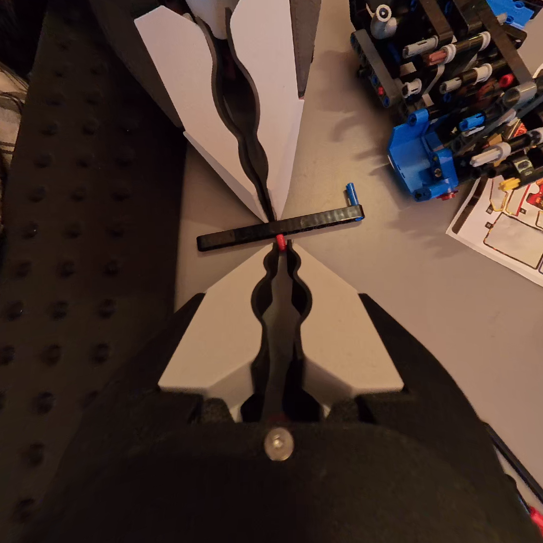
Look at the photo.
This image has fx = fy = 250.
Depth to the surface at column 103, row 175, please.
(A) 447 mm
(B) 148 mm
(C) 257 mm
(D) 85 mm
B
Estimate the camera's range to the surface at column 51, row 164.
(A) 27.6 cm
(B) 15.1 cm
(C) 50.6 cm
B
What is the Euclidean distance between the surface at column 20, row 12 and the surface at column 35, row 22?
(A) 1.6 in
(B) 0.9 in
B
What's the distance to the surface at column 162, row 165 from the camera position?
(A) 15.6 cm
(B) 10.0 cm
A
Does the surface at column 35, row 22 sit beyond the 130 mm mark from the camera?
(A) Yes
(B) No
A
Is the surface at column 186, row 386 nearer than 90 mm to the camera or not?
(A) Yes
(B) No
A
